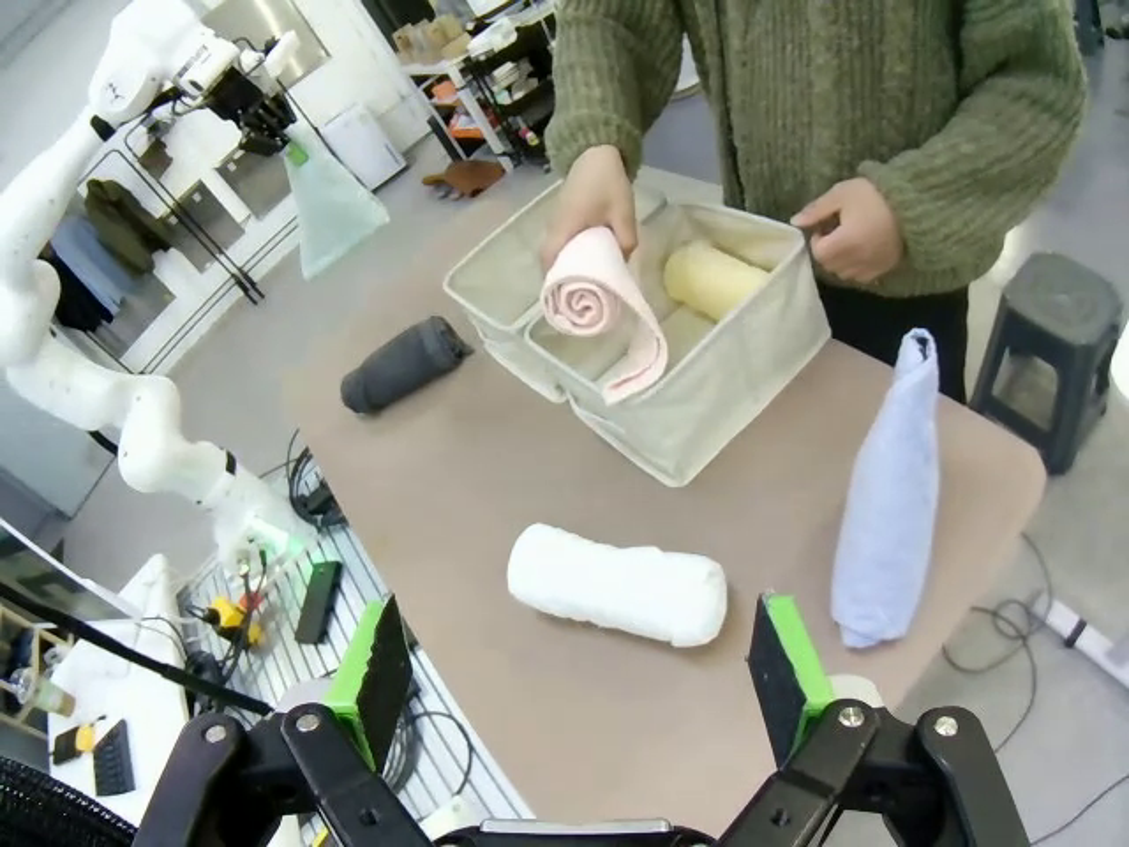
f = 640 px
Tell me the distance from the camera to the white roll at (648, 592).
55.5 centimetres
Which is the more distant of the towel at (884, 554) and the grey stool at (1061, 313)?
The grey stool
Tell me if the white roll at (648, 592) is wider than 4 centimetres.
Yes
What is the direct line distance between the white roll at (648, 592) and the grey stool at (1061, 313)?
118.6 centimetres
